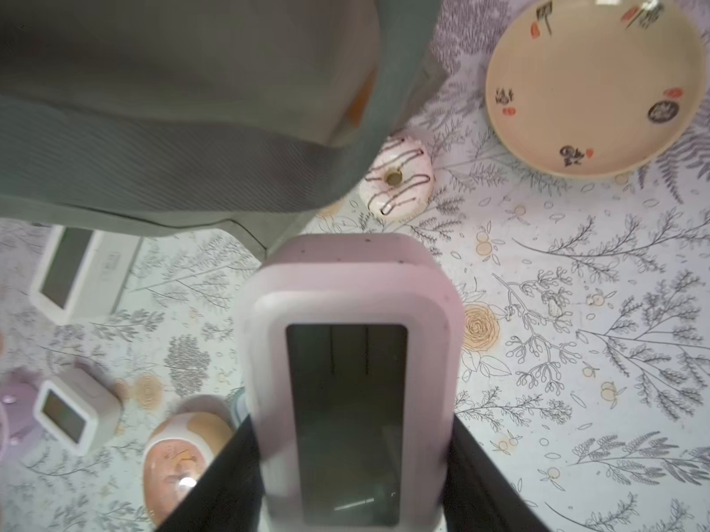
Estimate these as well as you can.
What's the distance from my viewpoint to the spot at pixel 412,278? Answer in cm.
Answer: 6.6 cm.
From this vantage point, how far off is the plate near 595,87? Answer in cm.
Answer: Estimated at 24.9 cm.
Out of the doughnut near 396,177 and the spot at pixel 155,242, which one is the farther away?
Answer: Probably the spot at pixel 155,242.
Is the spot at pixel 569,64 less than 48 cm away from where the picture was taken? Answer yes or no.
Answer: Yes.
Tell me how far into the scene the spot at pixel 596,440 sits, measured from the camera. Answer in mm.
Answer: The spot at pixel 596,440 sits about 243 mm away.
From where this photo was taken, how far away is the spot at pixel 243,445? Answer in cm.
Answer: 7.9 cm.
